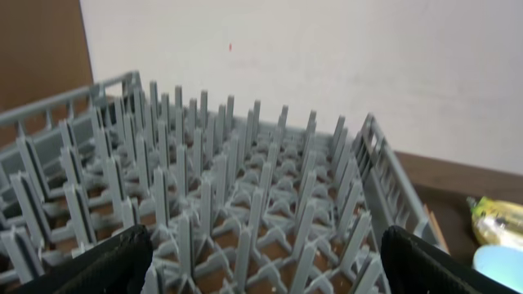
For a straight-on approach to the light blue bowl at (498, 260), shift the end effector 267 millimetres right and 173 millimetres down.
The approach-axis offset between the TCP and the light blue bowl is 141 millimetres.
